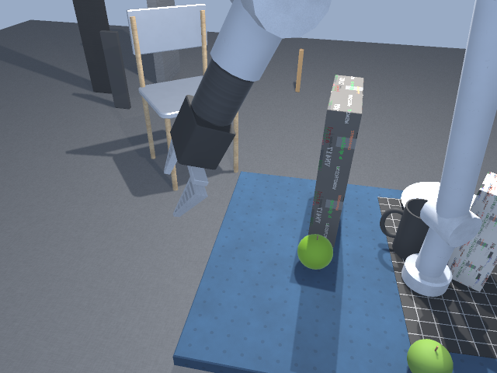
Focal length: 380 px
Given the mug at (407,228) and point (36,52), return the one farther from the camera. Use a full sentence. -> Measured from the camera, the farther of the mug at (407,228) and point (36,52) is point (36,52).
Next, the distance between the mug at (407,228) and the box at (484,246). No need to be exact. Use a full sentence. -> From the mug at (407,228) to the box at (484,246) it is 5 in.
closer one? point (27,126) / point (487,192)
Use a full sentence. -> Measured from the camera, the closer of point (27,126) and point (487,192) is point (487,192).
